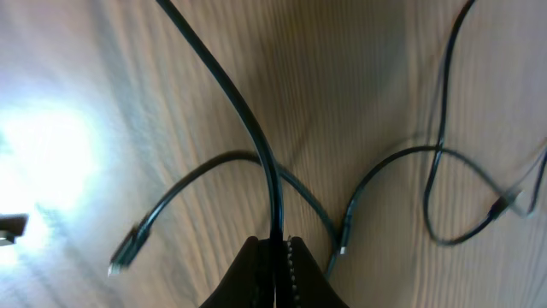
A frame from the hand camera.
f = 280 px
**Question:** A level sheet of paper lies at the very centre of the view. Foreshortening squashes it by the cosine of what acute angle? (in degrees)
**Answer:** 26

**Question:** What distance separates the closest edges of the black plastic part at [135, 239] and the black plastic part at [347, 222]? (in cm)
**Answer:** 14.4

